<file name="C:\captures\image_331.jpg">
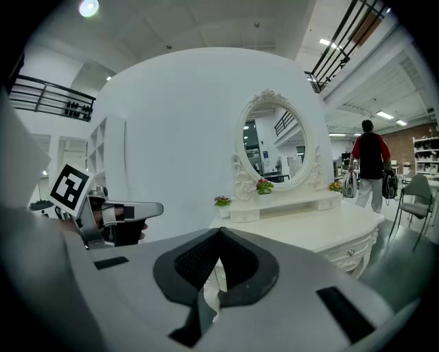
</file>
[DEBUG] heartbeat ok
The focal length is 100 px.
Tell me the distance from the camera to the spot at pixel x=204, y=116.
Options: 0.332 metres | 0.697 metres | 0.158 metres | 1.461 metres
0.697 metres
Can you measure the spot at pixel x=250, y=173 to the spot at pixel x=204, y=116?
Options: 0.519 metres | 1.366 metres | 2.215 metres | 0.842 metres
0.519 metres
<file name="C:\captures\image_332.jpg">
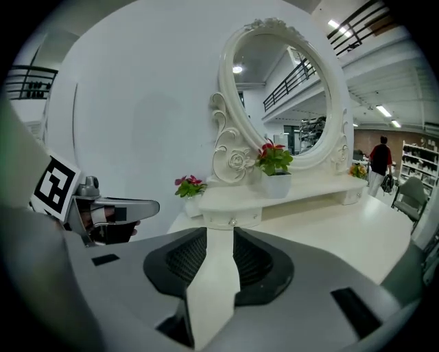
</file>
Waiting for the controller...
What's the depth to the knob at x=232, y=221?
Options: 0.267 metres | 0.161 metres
0.267 metres
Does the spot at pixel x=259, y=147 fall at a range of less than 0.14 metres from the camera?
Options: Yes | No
No
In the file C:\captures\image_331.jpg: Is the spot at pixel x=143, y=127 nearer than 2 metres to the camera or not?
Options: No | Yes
Yes
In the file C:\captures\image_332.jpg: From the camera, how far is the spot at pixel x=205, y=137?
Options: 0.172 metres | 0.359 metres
0.359 metres
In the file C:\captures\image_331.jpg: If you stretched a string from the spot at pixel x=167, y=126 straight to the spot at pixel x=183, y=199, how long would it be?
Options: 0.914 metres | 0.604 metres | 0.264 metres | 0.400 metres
0.604 metres
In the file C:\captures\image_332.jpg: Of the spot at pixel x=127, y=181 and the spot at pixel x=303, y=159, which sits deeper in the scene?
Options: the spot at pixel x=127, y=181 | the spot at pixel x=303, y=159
the spot at pixel x=127, y=181
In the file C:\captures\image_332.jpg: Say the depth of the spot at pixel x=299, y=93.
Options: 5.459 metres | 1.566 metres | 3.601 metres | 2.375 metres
2.375 metres
